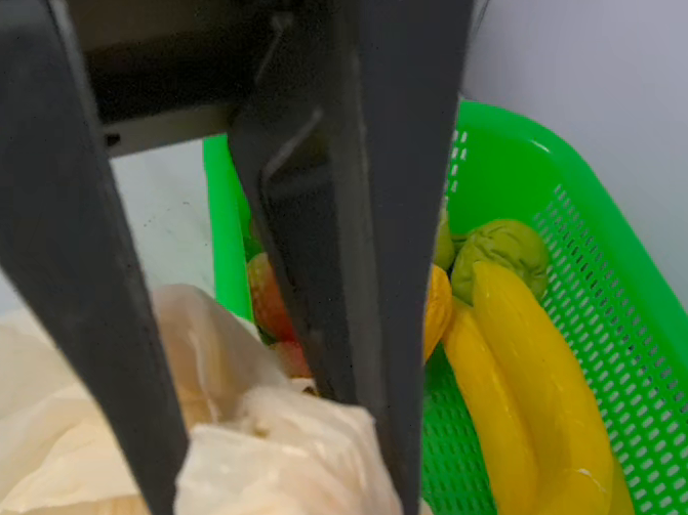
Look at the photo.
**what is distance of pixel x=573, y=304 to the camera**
464 millimetres from the camera.

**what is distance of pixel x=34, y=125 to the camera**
72 millimetres from the camera.

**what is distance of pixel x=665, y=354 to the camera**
395 millimetres from the camera.

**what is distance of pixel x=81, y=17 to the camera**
81 millimetres from the camera.

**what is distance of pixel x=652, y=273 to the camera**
425 millimetres from the camera.

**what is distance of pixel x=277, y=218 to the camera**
125 millimetres from the camera.

